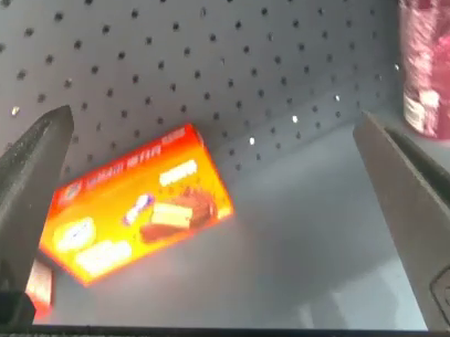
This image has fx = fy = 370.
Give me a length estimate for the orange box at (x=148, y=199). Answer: I'd say 0.153 metres.
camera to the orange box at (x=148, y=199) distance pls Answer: The camera is 0.300 metres from the orange box at (x=148, y=199).
